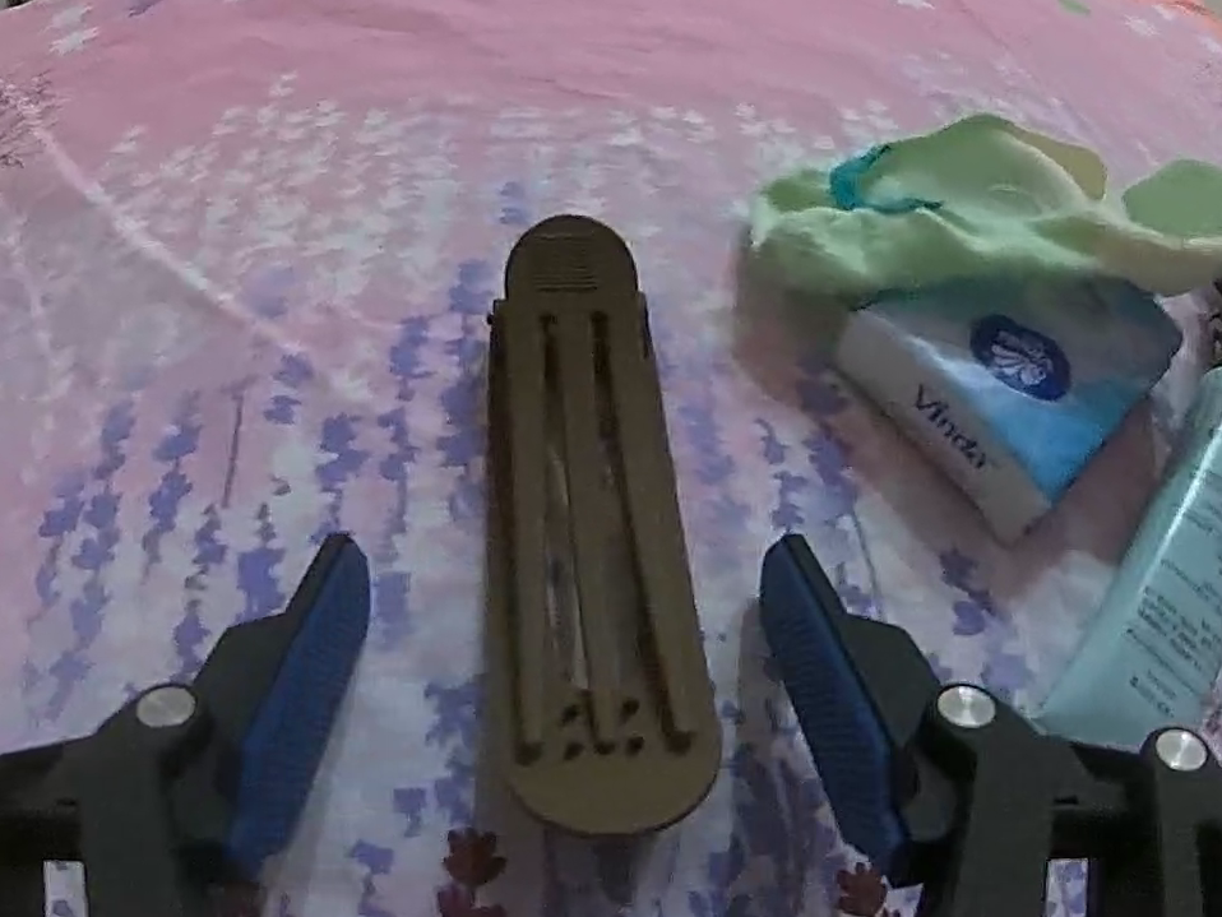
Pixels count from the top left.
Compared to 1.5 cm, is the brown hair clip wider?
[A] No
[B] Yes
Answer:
[B]
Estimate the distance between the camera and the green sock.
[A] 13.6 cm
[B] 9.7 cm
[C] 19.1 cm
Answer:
[A]
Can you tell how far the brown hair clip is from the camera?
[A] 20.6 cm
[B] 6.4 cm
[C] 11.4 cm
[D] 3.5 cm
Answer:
[C]
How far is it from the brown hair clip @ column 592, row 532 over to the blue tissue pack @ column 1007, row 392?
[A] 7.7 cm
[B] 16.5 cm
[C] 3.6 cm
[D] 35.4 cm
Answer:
[A]
